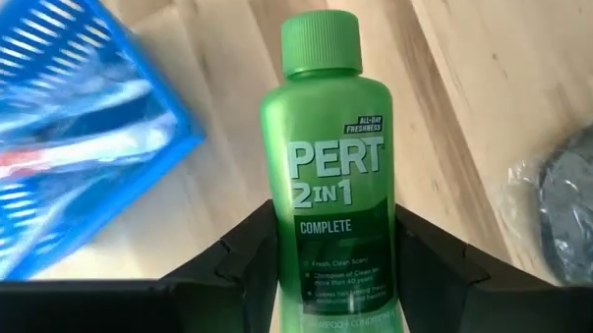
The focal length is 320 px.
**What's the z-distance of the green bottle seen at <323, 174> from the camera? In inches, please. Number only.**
3.2

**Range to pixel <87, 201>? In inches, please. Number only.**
6.5

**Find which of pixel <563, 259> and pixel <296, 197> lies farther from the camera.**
pixel <563, 259>

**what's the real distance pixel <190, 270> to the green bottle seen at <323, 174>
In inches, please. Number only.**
1.5

